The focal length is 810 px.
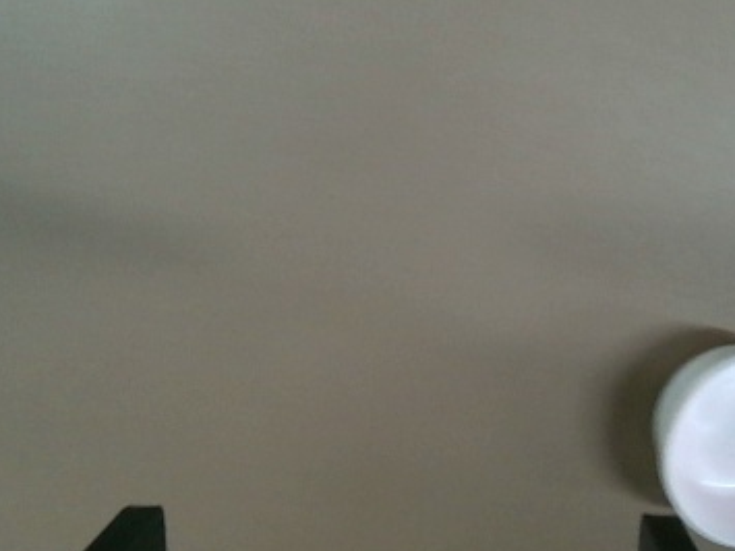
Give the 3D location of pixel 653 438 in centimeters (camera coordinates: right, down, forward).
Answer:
(17.4, 9.9, 47.5)

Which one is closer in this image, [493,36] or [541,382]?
[493,36]

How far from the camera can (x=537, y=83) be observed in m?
0.435

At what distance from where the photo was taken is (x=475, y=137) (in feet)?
1.450

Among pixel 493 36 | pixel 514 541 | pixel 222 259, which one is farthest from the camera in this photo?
pixel 514 541

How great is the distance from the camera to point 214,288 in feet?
1.514

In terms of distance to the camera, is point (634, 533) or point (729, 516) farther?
point (634, 533)

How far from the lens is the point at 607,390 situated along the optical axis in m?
0.469

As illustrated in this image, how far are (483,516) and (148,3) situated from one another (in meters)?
0.348

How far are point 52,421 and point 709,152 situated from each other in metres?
0.405

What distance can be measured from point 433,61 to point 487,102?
37 mm

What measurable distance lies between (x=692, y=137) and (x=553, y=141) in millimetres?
80

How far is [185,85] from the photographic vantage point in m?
0.440

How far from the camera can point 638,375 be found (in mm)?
467

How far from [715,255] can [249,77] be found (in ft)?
0.930

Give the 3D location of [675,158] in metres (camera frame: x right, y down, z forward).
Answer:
(0.176, -0.067, 0.441)

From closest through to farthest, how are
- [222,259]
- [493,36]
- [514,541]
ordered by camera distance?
1. [493,36]
2. [222,259]
3. [514,541]

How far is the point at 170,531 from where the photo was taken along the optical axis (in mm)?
490

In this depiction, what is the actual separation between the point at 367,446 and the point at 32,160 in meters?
0.244

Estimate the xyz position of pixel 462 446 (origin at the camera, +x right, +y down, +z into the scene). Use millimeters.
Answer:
(57, 102, 477)

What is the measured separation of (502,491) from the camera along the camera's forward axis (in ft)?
1.583

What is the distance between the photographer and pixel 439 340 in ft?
1.526
